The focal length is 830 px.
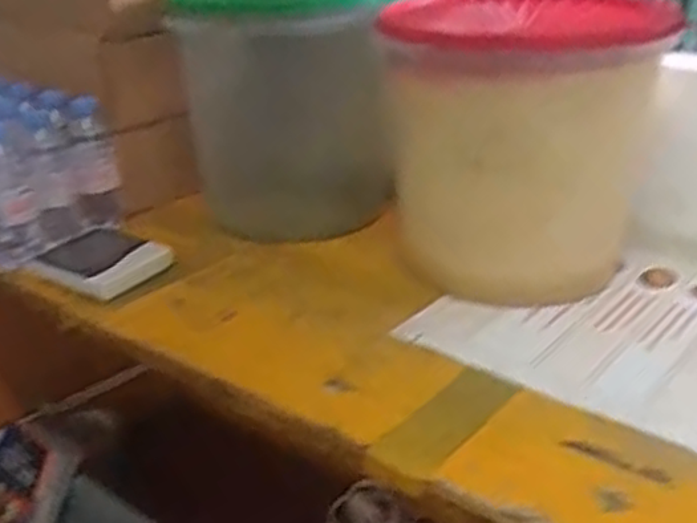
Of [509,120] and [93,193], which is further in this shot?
[93,193]

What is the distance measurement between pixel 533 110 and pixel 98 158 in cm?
46.1

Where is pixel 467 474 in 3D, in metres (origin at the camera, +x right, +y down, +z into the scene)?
(0.077, 0.138, 0.539)

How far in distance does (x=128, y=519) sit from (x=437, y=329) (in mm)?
578

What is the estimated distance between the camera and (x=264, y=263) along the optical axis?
825mm

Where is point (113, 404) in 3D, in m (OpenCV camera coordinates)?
(-0.358, 0.217, 1.245)

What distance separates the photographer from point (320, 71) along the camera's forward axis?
3.387 ft

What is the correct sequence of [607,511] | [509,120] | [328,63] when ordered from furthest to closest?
1. [328,63]
2. [509,120]
3. [607,511]

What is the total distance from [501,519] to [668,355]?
0.241 m

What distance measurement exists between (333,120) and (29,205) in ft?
1.530

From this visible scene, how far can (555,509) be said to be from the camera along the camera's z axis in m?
0.514

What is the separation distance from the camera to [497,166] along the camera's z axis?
0.734 meters

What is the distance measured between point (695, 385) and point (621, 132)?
23.0 centimetres

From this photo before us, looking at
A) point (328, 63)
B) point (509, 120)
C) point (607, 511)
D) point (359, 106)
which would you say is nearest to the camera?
point (607, 511)

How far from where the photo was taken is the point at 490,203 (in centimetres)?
75.7

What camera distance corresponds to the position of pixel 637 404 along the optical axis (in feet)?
1.992

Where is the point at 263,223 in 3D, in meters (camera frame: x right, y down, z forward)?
(-0.131, -0.058, 1.269)

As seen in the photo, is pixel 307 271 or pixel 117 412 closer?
pixel 307 271

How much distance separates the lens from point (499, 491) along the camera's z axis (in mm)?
526

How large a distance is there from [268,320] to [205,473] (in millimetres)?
541

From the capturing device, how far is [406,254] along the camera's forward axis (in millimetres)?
818

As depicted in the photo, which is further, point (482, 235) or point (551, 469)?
point (482, 235)

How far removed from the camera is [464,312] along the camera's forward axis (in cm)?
72.6
